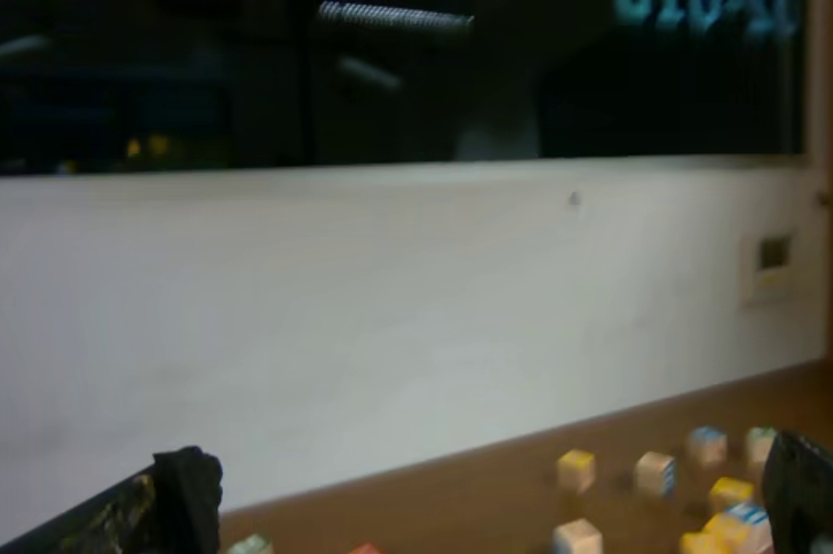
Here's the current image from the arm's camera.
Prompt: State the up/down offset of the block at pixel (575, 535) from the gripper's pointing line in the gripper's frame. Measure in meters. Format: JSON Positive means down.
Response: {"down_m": 0.327}

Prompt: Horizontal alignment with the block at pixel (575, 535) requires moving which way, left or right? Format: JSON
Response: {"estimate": "right"}

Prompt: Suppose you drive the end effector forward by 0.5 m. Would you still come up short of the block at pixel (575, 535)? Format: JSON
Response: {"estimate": false}

